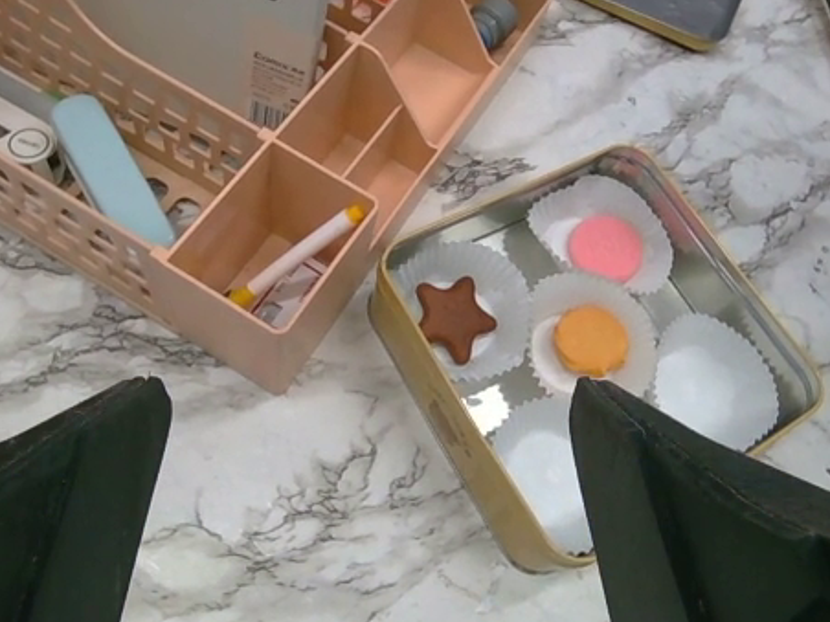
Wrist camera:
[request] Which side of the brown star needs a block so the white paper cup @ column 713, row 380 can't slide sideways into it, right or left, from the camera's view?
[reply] right
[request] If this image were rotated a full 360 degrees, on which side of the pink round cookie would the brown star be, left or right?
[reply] left
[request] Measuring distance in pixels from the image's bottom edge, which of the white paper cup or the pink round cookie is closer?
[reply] the white paper cup
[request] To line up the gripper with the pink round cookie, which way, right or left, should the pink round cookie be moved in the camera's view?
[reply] left
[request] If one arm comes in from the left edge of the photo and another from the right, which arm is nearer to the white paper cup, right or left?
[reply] right
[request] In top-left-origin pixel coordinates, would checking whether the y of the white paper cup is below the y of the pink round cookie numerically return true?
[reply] no
